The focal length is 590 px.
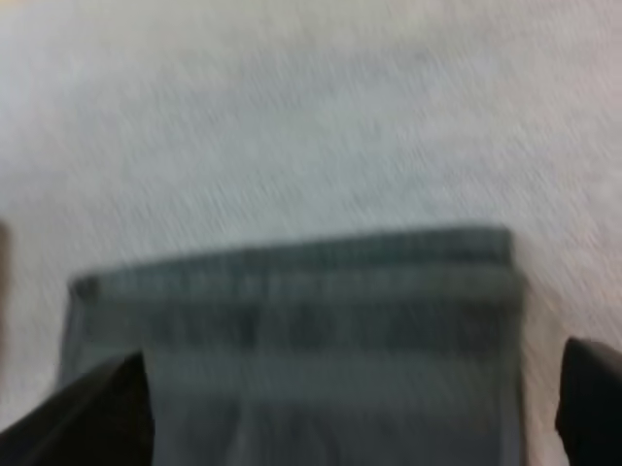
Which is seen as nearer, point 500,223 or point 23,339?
point 500,223

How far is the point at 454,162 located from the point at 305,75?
0.115 m

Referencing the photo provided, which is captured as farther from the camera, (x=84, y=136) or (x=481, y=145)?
(x=84, y=136)

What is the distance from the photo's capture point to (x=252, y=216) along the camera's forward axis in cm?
35.1

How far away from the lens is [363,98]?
340 mm

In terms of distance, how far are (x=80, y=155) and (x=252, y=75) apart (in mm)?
147

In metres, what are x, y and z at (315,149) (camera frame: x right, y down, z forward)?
(-0.001, -0.054, 0.345)

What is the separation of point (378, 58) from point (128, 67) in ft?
0.654

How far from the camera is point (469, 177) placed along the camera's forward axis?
298mm

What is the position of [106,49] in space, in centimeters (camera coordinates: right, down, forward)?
(-16.2, -14.8, 45.6)

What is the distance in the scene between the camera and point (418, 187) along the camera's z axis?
0.309 metres

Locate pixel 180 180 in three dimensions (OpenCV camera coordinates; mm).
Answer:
(-89, -40, 385)

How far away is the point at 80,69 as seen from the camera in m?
0.463

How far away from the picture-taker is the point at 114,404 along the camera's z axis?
9.0 centimetres

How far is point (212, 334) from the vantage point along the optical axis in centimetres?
33.8

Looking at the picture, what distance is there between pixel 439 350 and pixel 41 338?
26.9 cm

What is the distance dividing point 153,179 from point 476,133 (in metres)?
0.212

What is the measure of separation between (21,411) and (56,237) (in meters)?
0.118

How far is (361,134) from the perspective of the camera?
33.3cm

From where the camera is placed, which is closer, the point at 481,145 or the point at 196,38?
the point at 481,145

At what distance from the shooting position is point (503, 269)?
0.277m
